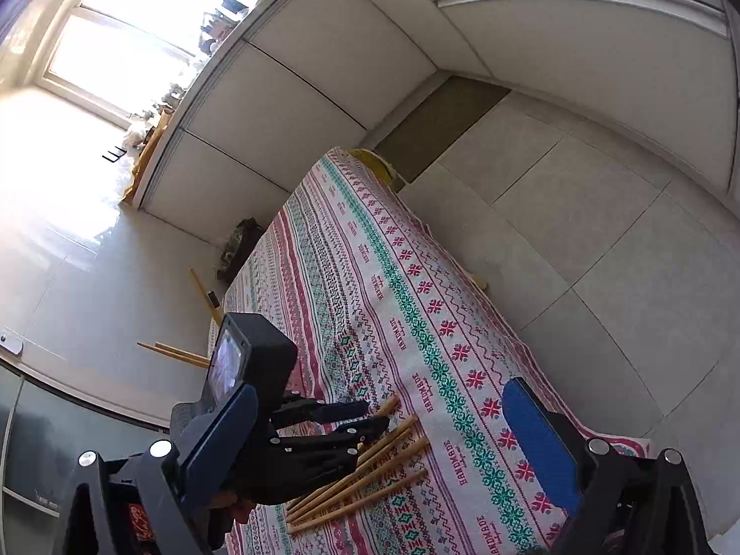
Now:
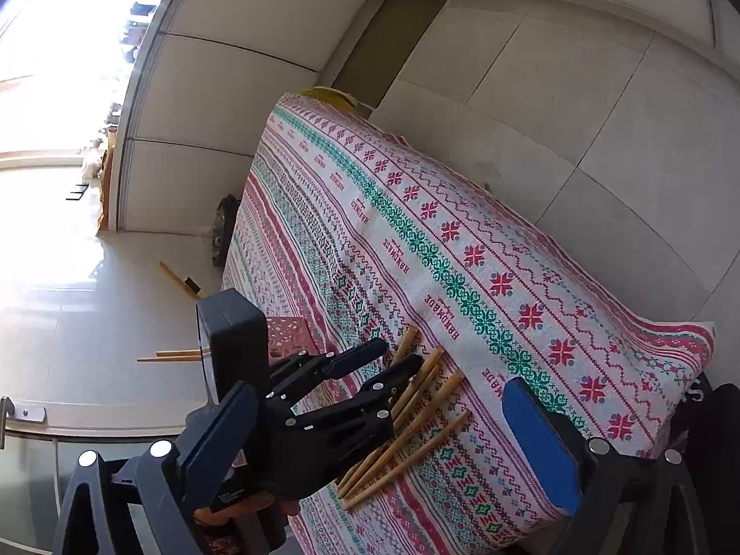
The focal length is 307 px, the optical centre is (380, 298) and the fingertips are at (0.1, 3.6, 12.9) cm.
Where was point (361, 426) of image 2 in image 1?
[332, 457]
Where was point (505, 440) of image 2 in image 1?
[450, 498]
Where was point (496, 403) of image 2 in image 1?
[449, 468]
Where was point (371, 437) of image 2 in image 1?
[339, 468]
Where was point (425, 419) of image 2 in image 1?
[387, 469]
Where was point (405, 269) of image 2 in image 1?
[402, 347]
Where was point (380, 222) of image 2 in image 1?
[392, 302]
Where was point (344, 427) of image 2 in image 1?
[318, 454]
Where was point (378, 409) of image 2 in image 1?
[349, 447]
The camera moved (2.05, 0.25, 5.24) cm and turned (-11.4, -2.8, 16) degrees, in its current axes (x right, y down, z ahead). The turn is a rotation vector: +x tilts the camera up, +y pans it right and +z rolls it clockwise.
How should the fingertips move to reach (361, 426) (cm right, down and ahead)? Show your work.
In image 1: (332, 457)
Lens distortion: too large to triangulate
Depth ≈ 16.7 cm
Right of the camera ≈ -1.1 cm
Down from the camera ≈ 7.4 cm
Offset = (right, down, depth) - fingertips = (-1.1, 7.4, 16.7) - (0.1, 3.6, 12.9) = (-1.2, 3.8, 3.8) cm
Is that point where the fingertips would close? no
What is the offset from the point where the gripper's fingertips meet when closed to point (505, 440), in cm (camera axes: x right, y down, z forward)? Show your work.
In image 1: (450, 498)
Lens distortion: too large to triangulate
Depth ≈ 17.0 cm
Right of the camera ≈ 8.1 cm
Down from the camera ≈ 9.1 cm
Offset = (right, down, depth) - fingertips = (8.1, 9.1, 17.0) - (0.1, 3.6, 12.9) = (8.0, 5.5, 4.1) cm
Is that point where the fingertips would close? no
